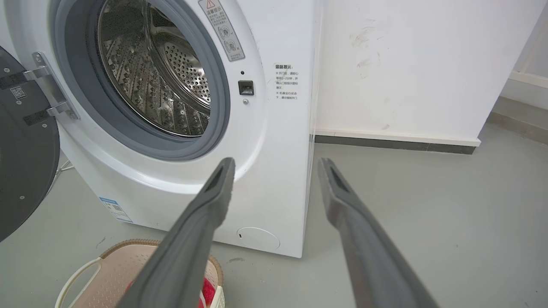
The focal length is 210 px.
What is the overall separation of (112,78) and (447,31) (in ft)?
3.241

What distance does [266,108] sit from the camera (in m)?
0.314

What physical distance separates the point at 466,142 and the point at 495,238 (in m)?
0.417

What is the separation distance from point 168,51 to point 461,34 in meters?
0.978

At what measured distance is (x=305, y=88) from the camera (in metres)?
0.281

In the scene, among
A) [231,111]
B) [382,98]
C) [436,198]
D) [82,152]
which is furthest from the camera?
[382,98]

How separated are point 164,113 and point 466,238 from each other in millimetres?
982

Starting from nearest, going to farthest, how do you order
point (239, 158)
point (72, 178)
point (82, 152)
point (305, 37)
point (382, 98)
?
1. point (305, 37)
2. point (239, 158)
3. point (82, 152)
4. point (382, 98)
5. point (72, 178)

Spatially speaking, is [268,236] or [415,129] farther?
[415,129]

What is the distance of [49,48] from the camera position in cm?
36.3

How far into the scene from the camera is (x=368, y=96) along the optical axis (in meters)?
0.844

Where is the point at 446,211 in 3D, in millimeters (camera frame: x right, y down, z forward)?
(568, 199, 662)

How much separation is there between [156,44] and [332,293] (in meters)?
0.899

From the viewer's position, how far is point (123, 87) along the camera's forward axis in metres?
0.516

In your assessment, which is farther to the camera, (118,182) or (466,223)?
(466,223)

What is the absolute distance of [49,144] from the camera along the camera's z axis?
417 mm

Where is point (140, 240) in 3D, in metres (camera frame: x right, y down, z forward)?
(-0.309, 0.210, 0.483)

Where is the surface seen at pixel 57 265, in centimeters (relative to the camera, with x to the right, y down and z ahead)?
(-65.3, 35.1, 59.9)

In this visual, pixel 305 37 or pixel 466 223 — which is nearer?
pixel 305 37

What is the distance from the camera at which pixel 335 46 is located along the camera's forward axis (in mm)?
769

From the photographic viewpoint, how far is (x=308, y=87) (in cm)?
28.1

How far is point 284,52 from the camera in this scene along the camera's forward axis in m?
0.260

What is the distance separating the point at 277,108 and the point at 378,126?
29.62 inches
